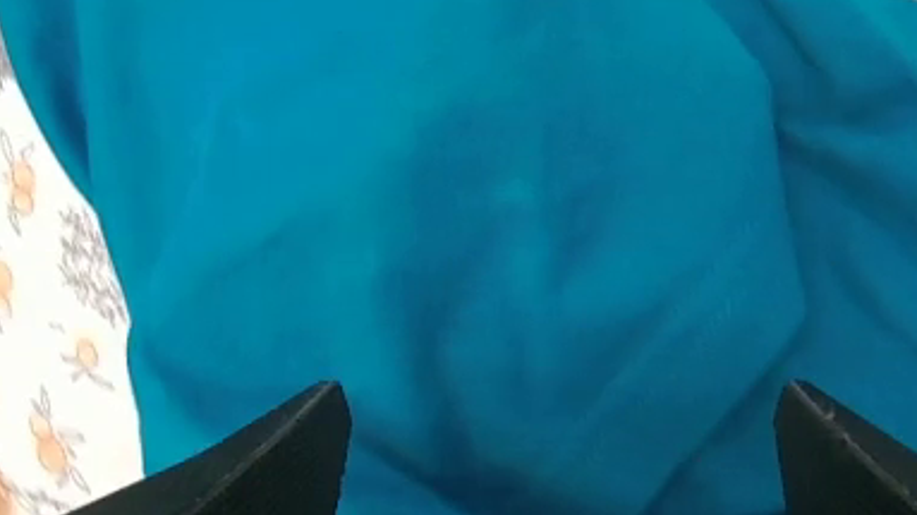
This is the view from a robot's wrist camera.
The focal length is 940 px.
- the teal cloth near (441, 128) distance from fingertips: 2 inches
